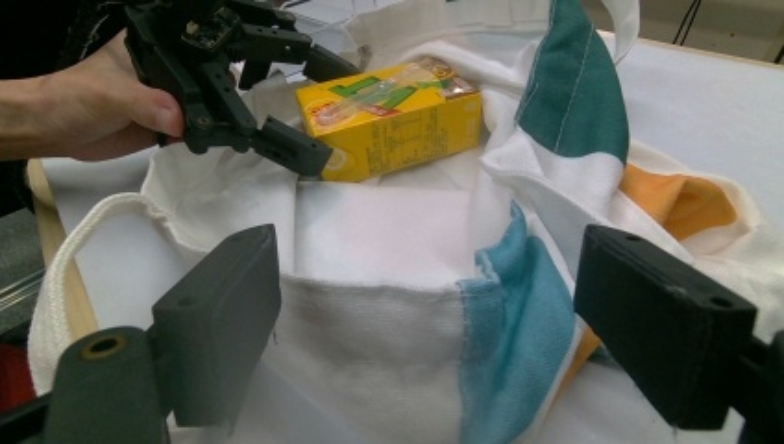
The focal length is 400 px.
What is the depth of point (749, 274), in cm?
16.7
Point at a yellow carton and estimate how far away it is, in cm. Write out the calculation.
Location: (396, 117)
Endpoints: (317, 138), (480, 97)
Span in the image = √((480 − 317)² + (138 − 97)²) = 168 px
True span ≈ 10.5 cm
Distance = focal length × true span / span in the image = 400 × 10.5 / 168 = 25.0 cm
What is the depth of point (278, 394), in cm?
16.6
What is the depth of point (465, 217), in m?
0.212
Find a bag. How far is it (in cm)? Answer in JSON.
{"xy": [431, 346], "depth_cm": 10.7}
